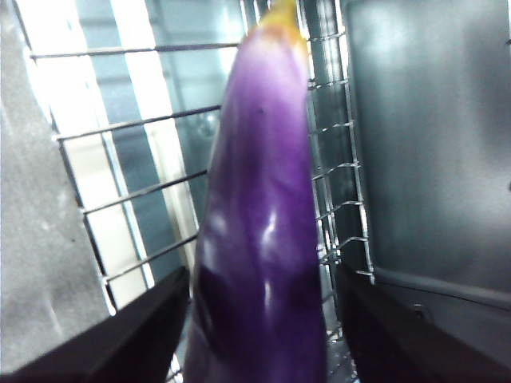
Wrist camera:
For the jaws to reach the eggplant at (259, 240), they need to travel 0.2 cm left, 1.7 cm up and 0.4 cm back.
